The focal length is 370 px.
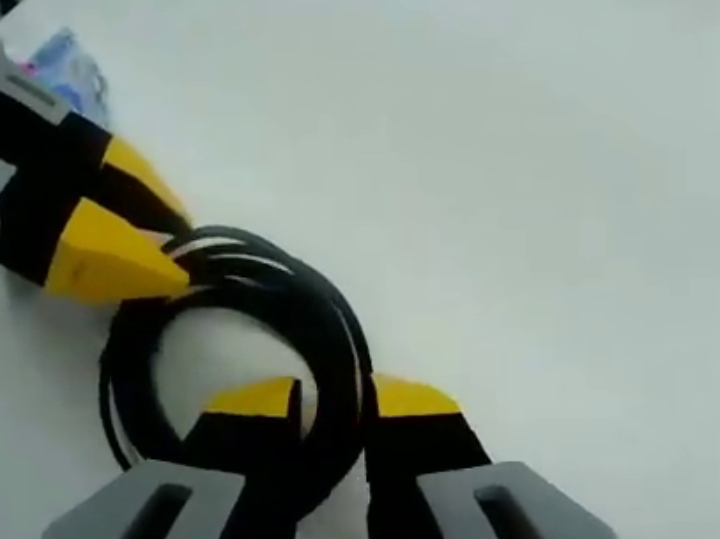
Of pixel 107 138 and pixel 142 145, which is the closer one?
pixel 107 138

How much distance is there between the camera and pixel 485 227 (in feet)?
0.524

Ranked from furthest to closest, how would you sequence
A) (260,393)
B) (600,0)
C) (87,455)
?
1. (600,0)
2. (87,455)
3. (260,393)

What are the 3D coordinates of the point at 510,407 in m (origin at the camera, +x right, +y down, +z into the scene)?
(0.059, 0.056, 0.132)

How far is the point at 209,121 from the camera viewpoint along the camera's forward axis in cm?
18.8

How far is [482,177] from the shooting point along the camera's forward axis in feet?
0.553

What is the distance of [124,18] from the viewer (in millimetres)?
249

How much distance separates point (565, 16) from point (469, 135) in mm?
180

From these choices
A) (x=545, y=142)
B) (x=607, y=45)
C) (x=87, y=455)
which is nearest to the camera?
(x=87, y=455)

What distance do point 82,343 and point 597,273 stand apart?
24.4 centimetres

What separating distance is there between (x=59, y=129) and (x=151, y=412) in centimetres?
11.7

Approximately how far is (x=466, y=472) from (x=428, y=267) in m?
0.099

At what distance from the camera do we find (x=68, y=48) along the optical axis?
0.680ft

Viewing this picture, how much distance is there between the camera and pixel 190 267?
0.455 ft

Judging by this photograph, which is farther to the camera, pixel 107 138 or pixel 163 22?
pixel 163 22

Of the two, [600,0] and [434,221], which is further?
[600,0]

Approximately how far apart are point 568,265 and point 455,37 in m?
0.163

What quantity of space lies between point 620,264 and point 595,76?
13.8 cm

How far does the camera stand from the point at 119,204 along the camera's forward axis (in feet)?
0.378

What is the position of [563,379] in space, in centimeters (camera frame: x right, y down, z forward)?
(8.4, 4.8, 13.5)

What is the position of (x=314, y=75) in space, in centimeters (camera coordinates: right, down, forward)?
(-2.6, -11.3, 19.7)

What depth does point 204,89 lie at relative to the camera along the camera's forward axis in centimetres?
19.8

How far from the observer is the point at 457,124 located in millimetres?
180
